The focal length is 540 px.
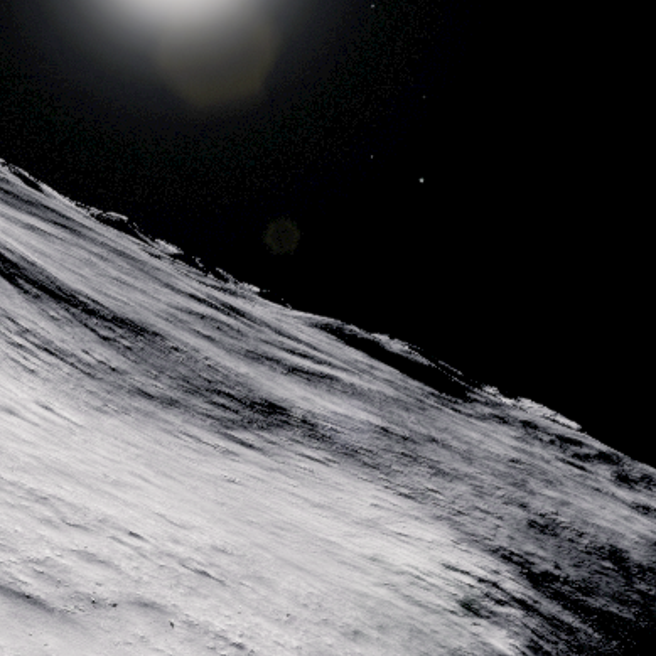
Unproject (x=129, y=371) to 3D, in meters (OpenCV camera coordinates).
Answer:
(-12.36, 2.74, 33.03)

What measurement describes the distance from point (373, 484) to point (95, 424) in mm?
20428

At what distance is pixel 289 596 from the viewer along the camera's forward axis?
10725mm

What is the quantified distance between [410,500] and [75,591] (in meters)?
31.3

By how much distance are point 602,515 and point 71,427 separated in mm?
63845

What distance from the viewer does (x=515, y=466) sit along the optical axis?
72.6 meters

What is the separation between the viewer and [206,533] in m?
12.1

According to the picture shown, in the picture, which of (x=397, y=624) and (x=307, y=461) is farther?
(x=307, y=461)

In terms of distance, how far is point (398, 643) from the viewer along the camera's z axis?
11.6 metres

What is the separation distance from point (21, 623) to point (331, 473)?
28.6 metres

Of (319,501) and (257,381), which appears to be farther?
(257,381)

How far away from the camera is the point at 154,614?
22.7 ft

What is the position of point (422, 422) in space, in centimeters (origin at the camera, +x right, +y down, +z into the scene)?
(1287, 1307, 7513)

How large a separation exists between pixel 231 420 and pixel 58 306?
15.0 metres

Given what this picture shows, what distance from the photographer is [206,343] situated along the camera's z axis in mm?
57685

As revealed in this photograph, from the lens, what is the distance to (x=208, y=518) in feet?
44.9

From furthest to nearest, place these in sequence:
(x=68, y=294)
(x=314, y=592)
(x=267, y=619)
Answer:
(x=68, y=294) > (x=314, y=592) > (x=267, y=619)

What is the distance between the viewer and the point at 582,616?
101ft

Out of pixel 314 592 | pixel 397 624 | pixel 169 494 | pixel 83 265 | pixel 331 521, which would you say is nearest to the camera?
pixel 314 592

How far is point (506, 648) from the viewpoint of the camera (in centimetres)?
1676

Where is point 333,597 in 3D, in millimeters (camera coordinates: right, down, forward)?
(89, 6037, 12185)

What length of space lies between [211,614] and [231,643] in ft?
2.27

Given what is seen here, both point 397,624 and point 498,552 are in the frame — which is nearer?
point 397,624
